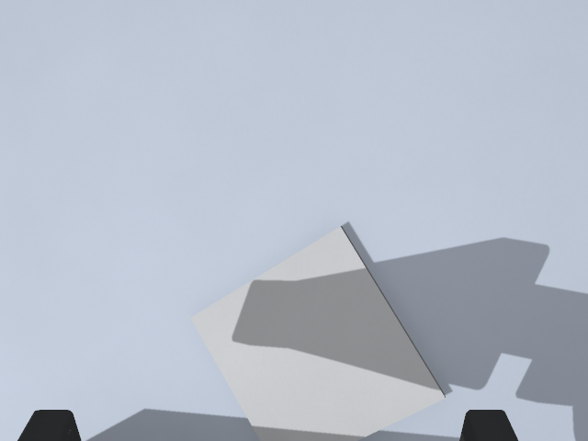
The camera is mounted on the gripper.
camera distance: the tile at [317, 349] less than the spot at [87, 396]? Yes.
How much distance lies between the spot at [250, 44] and the tile at [317, 349], point to point? I'd say 8.8 centimeters.
please estimate depth for the spot at [47, 193] Roughly 15.9 centimeters from the viewpoint.
Report the depth value at the spot at [580, 431]. About 12.4 centimeters from the camera.
Could you estimate how far the spot at [250, 44] is from the camera? 13.9 centimeters.
Find the distance between the spot at [32, 26] and the camera. The camera is 15.6 centimeters from the spot at [32, 26].
How far from the spot at [580, 431] is the spot at [87, 396]? Roughly 14.5 centimeters.
